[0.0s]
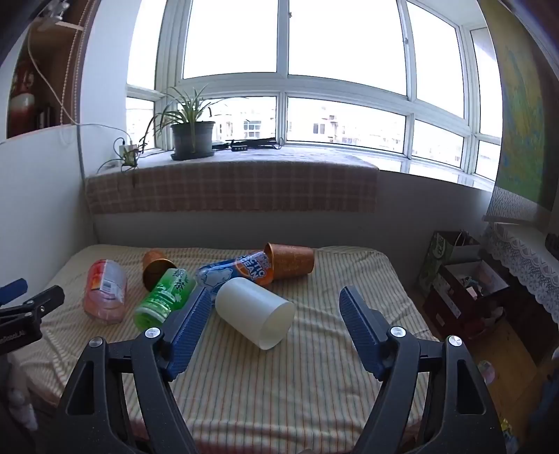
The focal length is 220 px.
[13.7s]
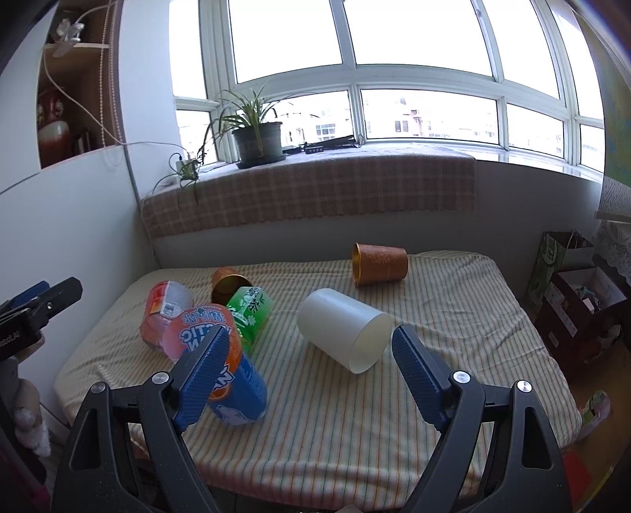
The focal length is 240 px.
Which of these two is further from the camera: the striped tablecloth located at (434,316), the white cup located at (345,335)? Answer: As for the striped tablecloth located at (434,316) and the white cup located at (345,335), the farther away is the striped tablecloth.
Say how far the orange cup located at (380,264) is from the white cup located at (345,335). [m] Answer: The orange cup located at (380,264) and the white cup located at (345,335) sit about 0.171 m from each other.
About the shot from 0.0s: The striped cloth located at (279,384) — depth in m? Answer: The range from the camera to the striped cloth located at (279,384) is 0.217 m.
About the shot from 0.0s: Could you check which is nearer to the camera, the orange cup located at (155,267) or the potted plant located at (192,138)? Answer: Comparing the orange cup located at (155,267) with the potted plant located at (192,138), the nearer to the camera is the orange cup.
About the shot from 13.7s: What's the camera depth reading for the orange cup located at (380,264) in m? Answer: The distance between the lens and the orange cup located at (380,264) is 0.366 m.
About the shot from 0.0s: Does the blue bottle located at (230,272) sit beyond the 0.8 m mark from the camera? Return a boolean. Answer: False
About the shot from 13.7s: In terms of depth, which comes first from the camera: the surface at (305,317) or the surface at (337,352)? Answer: Looking at the surface at (305,317) and the surface at (337,352), the camera sits closer to the surface at (337,352).
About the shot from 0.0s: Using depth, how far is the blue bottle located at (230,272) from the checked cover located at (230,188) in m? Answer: Between the blue bottle located at (230,272) and the checked cover located at (230,188), the distance is 0.281 m.
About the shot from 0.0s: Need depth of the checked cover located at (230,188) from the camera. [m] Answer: The distance between the camera and the checked cover located at (230,188) comes out to 0.543 m.
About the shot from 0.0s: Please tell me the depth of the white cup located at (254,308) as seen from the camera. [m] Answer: The depth of the white cup located at (254,308) is 0.248 m.
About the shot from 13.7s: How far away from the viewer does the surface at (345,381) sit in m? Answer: Relative to the camera, the surface at (345,381) sits at a depth of 0.247 m.
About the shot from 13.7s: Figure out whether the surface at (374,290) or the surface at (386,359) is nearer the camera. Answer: Between the surface at (374,290) and the surface at (386,359), the nearer to the camera turns out to be the surface at (386,359).
